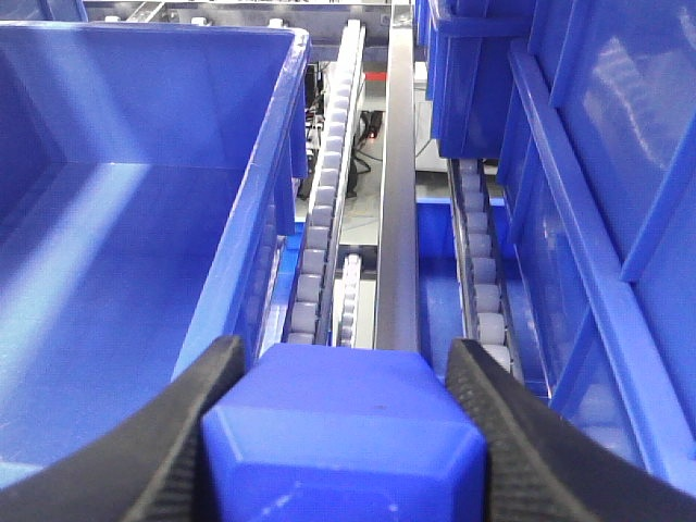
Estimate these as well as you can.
Operator: What distance separates the spot at pixel [676, 252] from the camera? No need to be exact.
Robot: 26cm
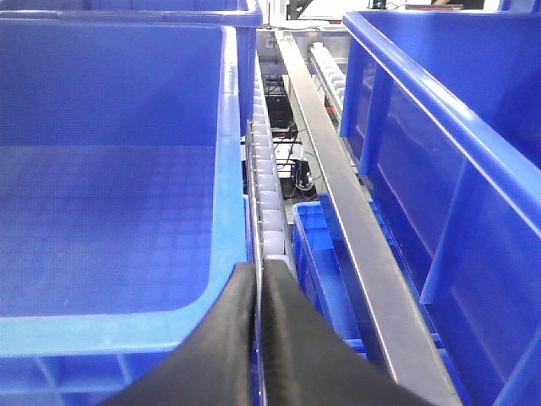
Operator: What distance separates the open blue bin seen at [226, 152] from the camera? No need to be exact.
Robot: 25cm
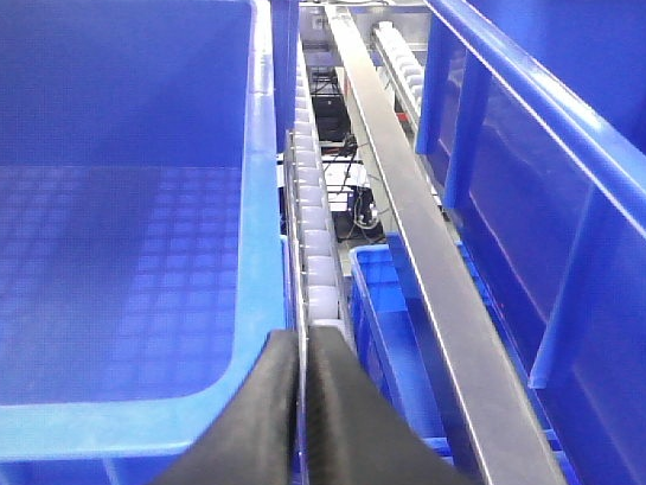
Operator: What distance separates the roller rail seen at [317, 235] from the camera? No need to be exact.
Robot: 51cm
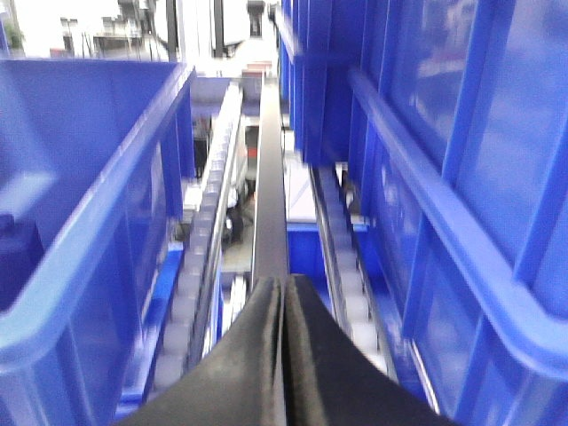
Operator: What distance separates the central bin seen at [115, 186] from the camera? No need to be exact.
Robot: 29cm
